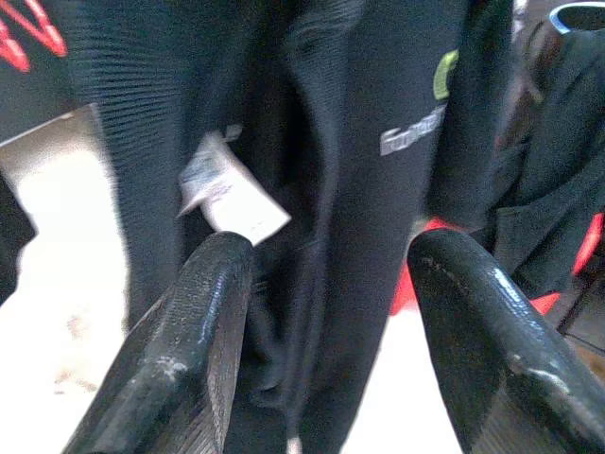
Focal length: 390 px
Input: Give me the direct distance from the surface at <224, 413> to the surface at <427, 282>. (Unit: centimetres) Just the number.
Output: 5.1
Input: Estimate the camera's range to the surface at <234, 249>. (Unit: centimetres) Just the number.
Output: 8.6
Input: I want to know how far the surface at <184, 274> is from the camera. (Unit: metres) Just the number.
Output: 0.073
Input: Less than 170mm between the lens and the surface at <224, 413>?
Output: yes
